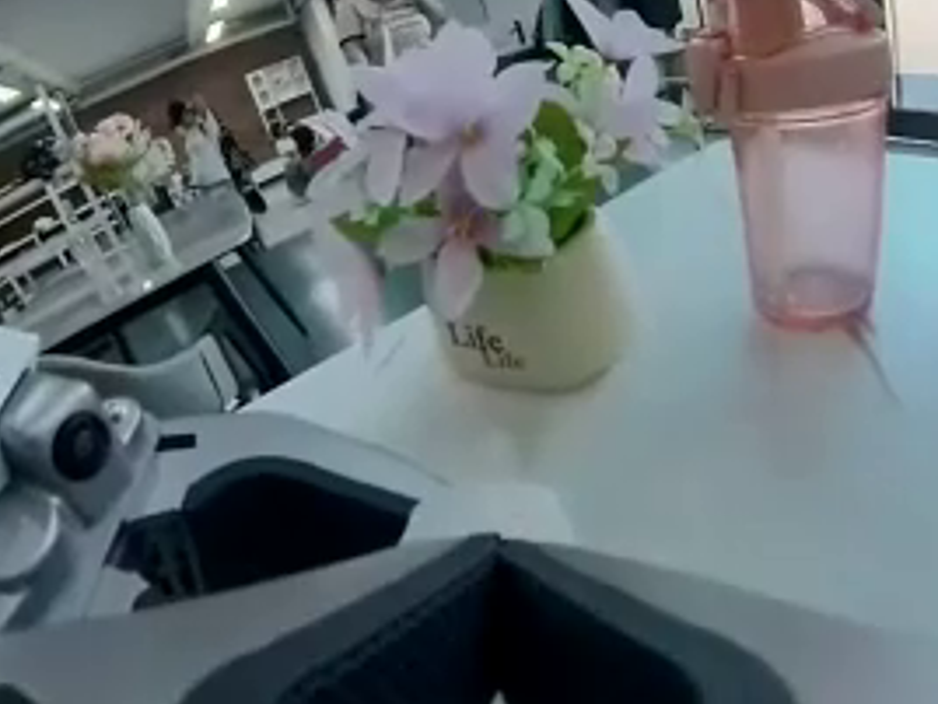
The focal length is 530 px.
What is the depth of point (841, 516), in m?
0.17
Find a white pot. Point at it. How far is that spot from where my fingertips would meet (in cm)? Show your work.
Where the fingertips would meet: at (477, 538), depth ≈ 10.7 cm
White pot: at (558, 323), depth ≈ 27.6 cm
Forward = object depth - fingertip depth = 27.6 - 10.7 = 16.9 cm
Right of the fingertips ≈ 3.2 cm
Down from the fingertips ≈ -3.5 cm
Straight-line distance = √(forward² + right² + down²) = √(16.9² + 3.2² + (-3.5)²) = 17.6 cm
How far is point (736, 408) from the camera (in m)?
0.24
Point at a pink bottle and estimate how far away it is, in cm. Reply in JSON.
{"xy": [792, 50], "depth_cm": 19.5}
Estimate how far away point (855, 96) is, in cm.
19.2
